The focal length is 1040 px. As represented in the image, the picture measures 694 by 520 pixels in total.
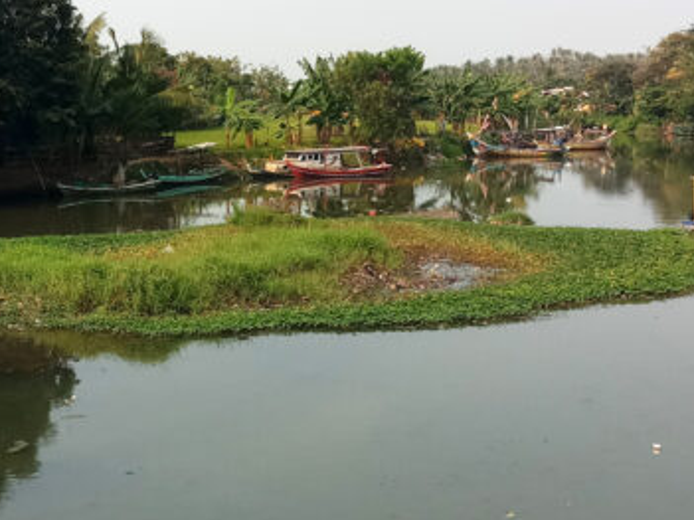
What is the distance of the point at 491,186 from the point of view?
152 feet

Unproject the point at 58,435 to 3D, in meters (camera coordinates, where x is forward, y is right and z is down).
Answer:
(12.53, -3.53, 2.16)

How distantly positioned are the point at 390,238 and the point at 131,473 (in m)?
15.0

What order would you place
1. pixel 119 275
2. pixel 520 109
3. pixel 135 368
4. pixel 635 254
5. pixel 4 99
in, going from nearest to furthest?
pixel 135 368
pixel 119 275
pixel 635 254
pixel 4 99
pixel 520 109

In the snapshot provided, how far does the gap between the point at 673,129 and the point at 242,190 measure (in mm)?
46902

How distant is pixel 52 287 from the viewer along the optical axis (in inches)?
729

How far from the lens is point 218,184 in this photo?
160 ft

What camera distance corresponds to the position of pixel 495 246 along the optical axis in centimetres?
2477

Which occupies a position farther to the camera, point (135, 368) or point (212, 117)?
point (212, 117)

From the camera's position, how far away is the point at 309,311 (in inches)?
709

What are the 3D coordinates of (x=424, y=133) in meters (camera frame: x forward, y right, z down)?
(68.74, 4.94, -8.25)

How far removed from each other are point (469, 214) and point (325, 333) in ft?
62.4

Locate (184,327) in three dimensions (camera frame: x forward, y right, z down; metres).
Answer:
(17.11, -2.68, 1.11)

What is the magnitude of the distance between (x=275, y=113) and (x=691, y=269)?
35908 millimetres

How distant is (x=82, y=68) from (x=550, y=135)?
137ft

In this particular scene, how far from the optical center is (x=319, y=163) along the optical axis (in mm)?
50133

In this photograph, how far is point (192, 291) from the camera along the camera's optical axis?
1841 centimetres

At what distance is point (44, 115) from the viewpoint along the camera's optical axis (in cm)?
3781

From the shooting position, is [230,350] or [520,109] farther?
[520,109]

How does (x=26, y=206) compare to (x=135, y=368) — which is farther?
(x=26, y=206)

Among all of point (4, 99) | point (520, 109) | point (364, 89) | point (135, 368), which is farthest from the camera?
point (520, 109)

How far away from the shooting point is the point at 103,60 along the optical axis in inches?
1654

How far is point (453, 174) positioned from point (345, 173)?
23.0ft
